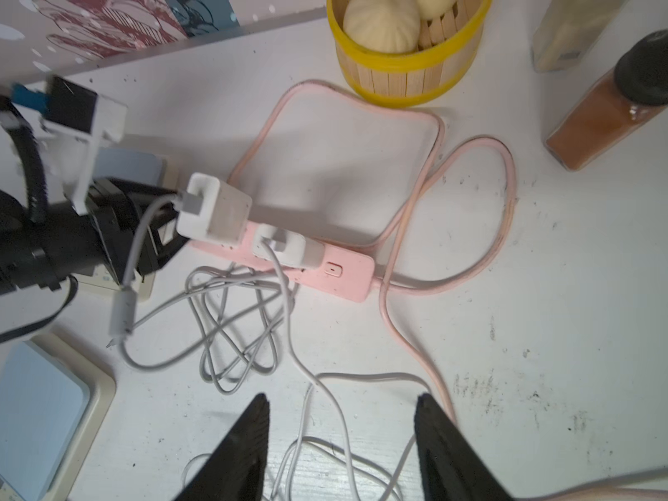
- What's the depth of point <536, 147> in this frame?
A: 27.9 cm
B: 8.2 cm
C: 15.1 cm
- A
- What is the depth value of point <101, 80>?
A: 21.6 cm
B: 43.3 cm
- B
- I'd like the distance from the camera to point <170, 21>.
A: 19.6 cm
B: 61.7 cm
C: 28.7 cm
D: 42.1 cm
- D
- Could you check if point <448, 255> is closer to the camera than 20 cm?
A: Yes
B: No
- B
